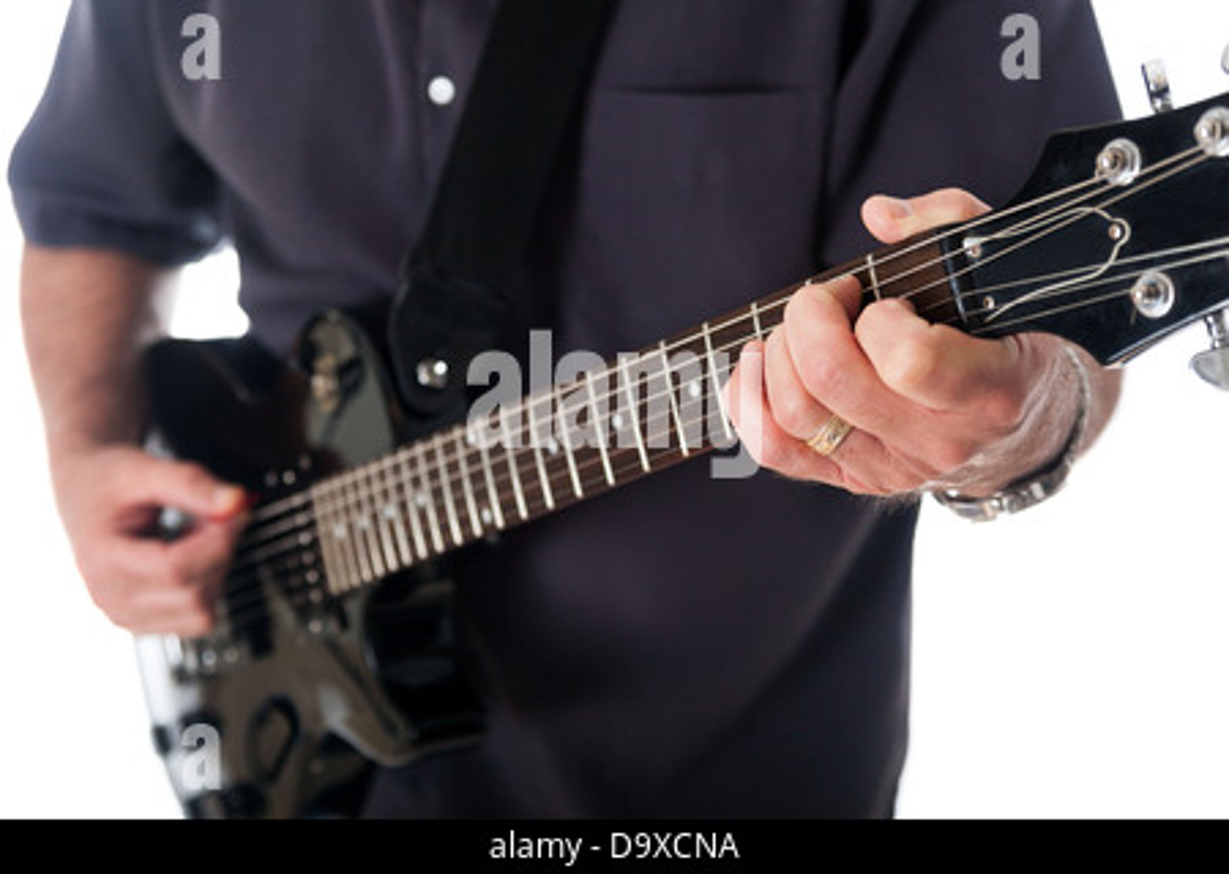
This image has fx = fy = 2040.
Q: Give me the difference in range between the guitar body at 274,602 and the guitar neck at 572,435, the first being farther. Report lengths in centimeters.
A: ~18.2 cm
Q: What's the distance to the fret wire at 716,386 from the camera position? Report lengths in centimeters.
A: ~84.4 cm
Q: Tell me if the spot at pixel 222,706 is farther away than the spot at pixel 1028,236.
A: yes
